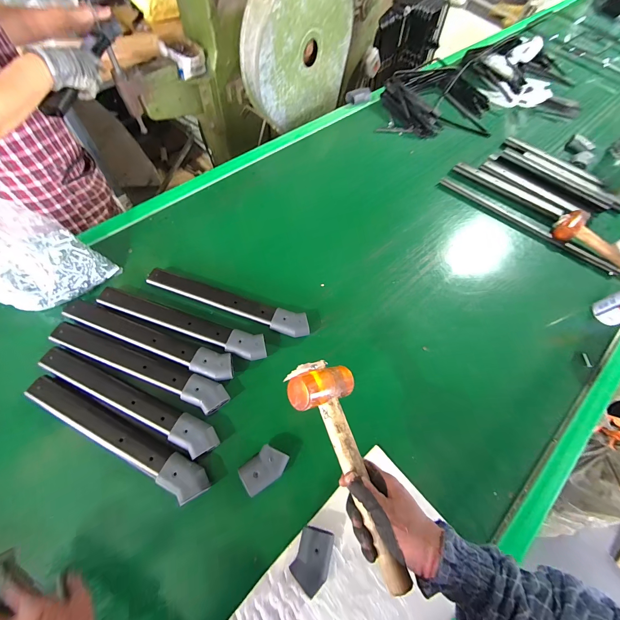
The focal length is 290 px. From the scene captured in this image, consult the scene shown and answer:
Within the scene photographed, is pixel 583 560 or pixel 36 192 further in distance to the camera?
pixel 583 560

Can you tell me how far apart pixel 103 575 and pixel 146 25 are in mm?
1633

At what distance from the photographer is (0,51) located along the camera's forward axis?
1.952 ft

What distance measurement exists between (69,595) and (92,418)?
0.23 m

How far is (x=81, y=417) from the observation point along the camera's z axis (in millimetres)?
512

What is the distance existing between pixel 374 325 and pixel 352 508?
370 mm

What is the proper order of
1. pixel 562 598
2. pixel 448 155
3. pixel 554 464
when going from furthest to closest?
pixel 448 155 → pixel 554 464 → pixel 562 598

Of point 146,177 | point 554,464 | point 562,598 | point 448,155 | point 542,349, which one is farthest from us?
point 146,177

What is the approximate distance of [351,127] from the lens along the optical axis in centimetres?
95.0

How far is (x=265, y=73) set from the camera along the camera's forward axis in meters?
0.82

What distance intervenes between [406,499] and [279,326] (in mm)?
377

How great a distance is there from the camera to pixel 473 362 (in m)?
0.66

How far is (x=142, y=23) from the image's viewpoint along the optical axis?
43.12 inches

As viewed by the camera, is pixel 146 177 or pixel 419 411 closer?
pixel 419 411

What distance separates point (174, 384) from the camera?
0.55 metres

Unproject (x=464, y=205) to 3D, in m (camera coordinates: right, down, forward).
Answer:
(0.454, -0.305, 0.860)

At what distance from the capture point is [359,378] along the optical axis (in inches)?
23.74

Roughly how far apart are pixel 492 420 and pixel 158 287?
767mm

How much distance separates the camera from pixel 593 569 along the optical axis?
1.09 meters

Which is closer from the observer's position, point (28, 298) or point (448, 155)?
point (28, 298)

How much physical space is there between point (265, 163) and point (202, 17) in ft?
1.40

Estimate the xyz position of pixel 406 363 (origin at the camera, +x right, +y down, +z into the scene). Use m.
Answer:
(0.208, 0.115, 0.630)

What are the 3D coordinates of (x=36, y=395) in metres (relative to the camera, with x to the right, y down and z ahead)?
(-0.490, 0.152, 0.525)
